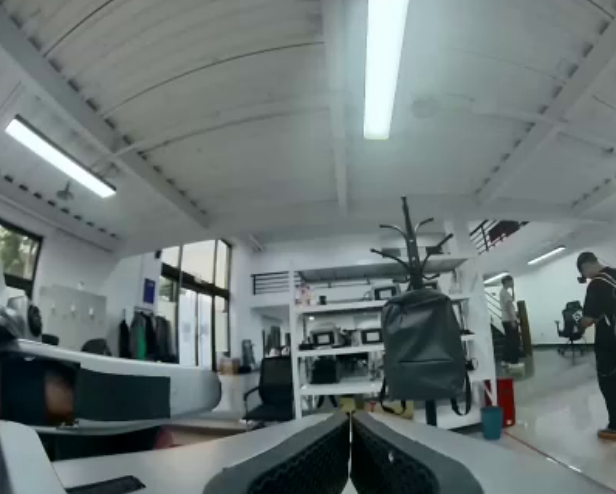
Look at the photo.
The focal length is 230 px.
- point (564,333) depth from viewpoint: 2.56 m
- line length the backpack at (423,349) to point (446,98): 1.89 m
